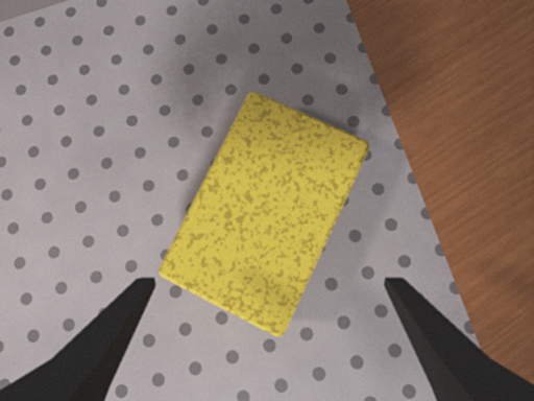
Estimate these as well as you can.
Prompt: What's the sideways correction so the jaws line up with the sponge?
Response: Left by 0.002 m

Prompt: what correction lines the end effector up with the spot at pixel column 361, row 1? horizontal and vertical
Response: Right by 0.060 m, then up by 0.113 m

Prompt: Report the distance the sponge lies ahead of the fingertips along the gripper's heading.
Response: 0.043 m

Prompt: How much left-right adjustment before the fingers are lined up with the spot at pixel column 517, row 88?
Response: Right by 0.153 m

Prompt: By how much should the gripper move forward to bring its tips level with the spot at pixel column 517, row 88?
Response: 0.108 m

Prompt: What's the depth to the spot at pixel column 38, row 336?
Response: 0.179 m

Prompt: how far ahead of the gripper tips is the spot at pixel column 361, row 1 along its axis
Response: 0.143 m

